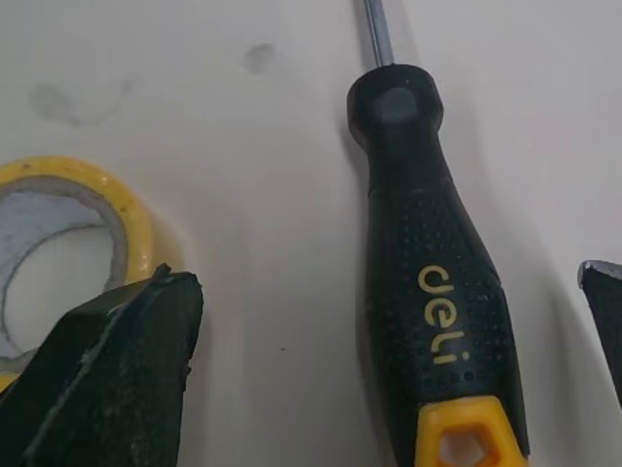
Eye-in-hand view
Estimate the camera's range to the screwdriver seen at (436, 306). I need it in centimeters. Say it as you would aloud.
Nine centimetres.
From where the camera is, is pixel (246, 188) the more distant one compared to pixel (81, 337)?
Yes.
What's the camera's distance to pixel (38, 277), in centimeters? Say it as you would aloud.
Twelve centimetres.
